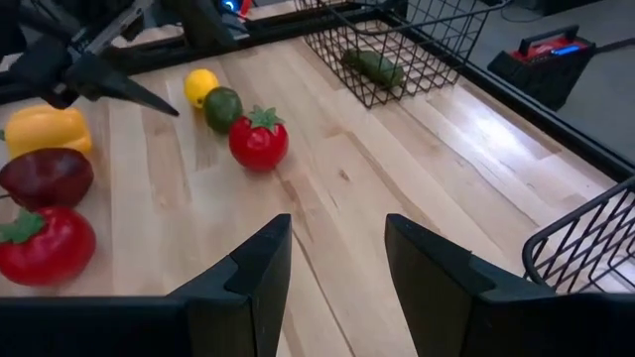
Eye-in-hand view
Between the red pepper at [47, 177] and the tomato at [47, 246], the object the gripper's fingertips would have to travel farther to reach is the red pepper.
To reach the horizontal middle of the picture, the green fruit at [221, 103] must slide right.
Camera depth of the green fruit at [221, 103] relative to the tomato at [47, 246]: farther.
